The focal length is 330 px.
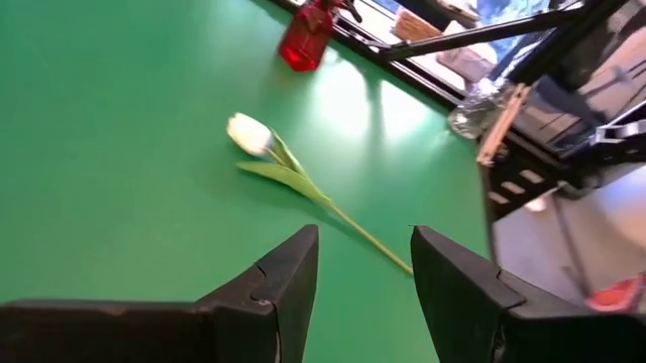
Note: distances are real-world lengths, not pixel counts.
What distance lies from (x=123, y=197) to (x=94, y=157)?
0.152 feet

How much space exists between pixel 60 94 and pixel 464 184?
0.51 m

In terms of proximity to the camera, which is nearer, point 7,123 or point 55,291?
point 55,291

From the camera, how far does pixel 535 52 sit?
52.3cm

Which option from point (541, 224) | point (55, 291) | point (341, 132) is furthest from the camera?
point (541, 224)

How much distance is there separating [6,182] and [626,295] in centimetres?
222.0

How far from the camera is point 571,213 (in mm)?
2449

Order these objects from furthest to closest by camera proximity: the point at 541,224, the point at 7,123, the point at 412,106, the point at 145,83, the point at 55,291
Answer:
the point at 541,224
the point at 412,106
the point at 145,83
the point at 7,123
the point at 55,291

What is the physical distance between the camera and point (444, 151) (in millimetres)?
537

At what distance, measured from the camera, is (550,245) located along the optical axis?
6.782ft

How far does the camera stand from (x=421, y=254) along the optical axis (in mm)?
83

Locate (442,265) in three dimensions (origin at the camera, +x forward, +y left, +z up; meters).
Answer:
(0.076, -0.027, -0.019)

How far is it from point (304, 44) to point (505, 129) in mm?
372

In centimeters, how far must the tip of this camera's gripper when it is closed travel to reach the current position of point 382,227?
27.7

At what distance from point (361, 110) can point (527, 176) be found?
0.43 meters

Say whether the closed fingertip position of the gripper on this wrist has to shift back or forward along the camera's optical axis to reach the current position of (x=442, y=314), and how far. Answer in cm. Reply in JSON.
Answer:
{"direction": "back", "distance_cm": 4.0}

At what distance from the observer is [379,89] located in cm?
55.9

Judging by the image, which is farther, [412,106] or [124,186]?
[412,106]

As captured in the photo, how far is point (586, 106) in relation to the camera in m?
2.33

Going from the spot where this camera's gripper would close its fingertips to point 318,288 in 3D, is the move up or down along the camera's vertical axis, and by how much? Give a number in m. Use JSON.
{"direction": "down", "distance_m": 0.077}

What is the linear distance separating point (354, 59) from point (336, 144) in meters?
0.23

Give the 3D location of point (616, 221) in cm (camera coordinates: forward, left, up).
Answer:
(270.7, -243.0, -30.8)

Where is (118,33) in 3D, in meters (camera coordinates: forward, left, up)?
(0.375, 0.241, 0.175)

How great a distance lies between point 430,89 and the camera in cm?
61.2

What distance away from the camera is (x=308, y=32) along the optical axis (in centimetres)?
44.4

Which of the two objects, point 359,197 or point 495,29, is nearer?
point 359,197

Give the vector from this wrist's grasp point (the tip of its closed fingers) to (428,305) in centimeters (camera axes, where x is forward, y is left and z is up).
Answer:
(-3.3, -1.4, -0.9)
